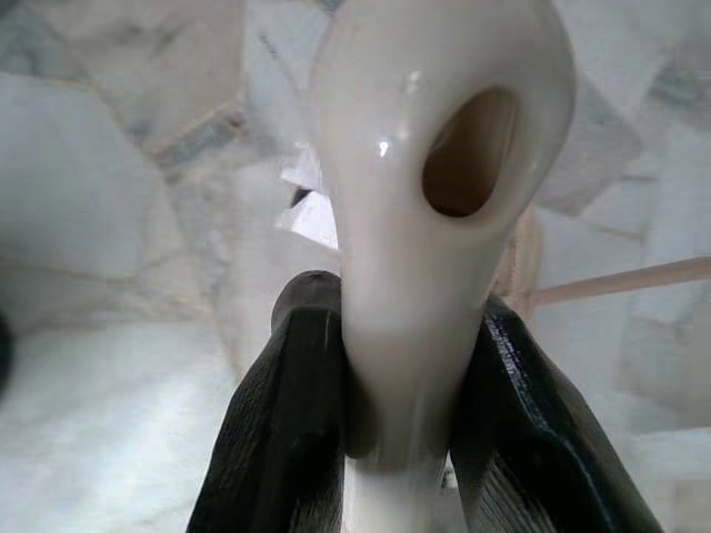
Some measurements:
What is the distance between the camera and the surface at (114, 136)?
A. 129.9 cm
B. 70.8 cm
B
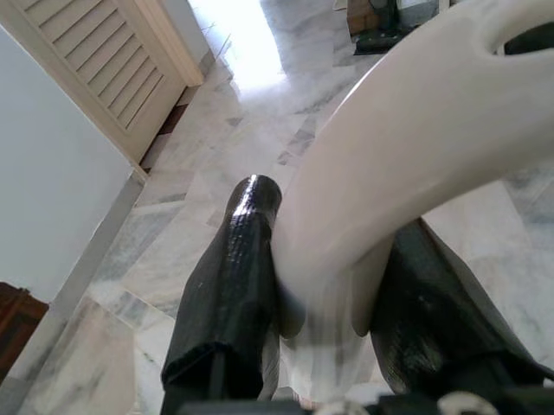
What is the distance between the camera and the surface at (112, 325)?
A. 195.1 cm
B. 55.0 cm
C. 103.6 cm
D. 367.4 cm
C
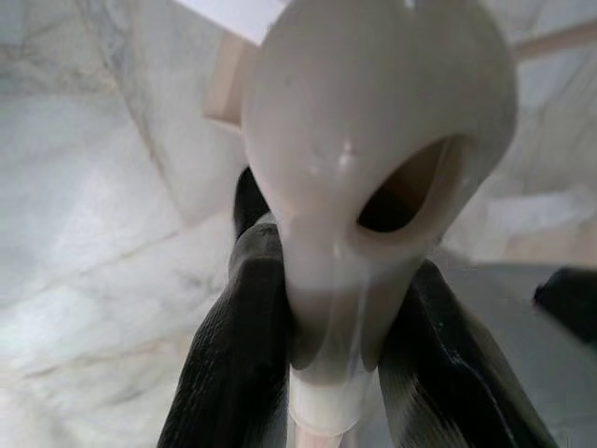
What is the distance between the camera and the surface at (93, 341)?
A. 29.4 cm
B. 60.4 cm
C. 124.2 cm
B
